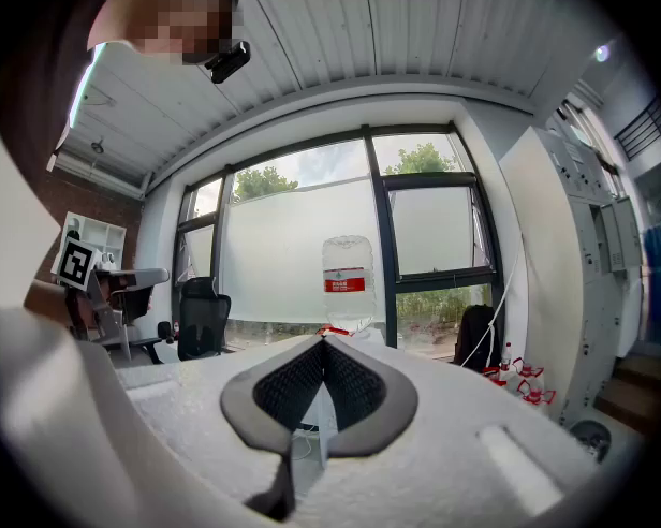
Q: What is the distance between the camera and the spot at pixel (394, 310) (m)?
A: 1.090 m
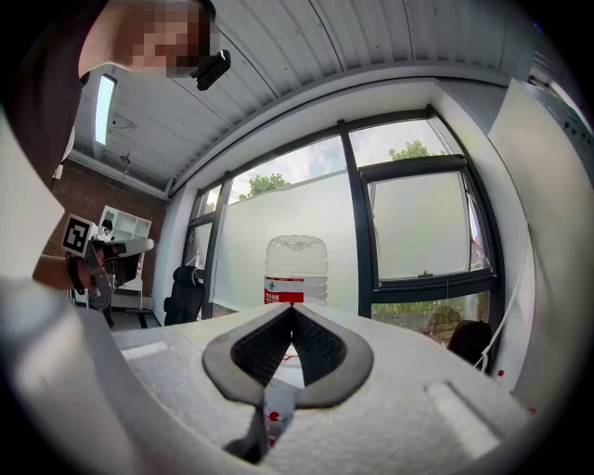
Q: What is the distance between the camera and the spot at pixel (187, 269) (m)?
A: 1.044 m
